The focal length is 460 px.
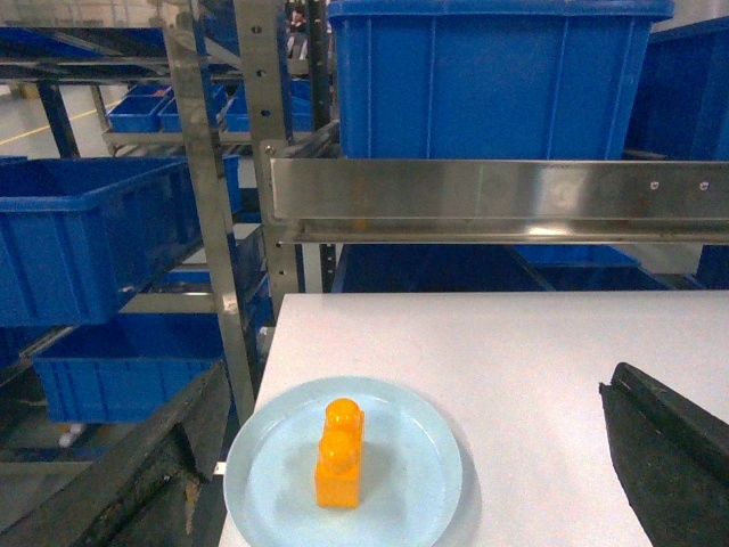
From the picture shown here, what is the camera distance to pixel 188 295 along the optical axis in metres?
0.739

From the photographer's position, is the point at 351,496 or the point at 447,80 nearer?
the point at 351,496

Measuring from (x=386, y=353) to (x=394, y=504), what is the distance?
0.593 ft

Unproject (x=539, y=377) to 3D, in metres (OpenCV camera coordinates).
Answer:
(0.167, 0.095, 0.463)

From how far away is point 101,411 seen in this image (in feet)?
3.302

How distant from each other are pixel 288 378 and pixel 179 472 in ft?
1.259

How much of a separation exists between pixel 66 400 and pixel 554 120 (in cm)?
107.7

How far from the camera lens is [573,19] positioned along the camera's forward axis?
45.0 centimetres

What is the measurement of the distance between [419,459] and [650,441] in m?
0.306

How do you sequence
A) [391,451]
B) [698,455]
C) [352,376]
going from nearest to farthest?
[698,455]
[391,451]
[352,376]

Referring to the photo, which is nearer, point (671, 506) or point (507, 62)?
point (671, 506)

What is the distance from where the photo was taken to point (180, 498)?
8.1 cm

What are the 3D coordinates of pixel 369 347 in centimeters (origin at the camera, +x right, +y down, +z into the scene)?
(-0.5, 6.9, 50.5)

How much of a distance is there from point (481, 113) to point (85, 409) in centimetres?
101.2

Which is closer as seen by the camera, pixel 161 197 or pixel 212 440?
pixel 212 440

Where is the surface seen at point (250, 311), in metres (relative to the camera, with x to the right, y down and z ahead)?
(-0.216, 0.049, 0.801)

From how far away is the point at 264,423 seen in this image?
0.392 metres

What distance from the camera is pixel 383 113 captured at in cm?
48.7

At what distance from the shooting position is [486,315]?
56.2 cm

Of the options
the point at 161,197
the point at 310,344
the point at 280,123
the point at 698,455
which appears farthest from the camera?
the point at 161,197

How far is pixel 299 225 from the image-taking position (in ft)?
1.898

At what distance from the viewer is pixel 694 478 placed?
74mm

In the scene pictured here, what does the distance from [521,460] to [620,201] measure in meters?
0.330
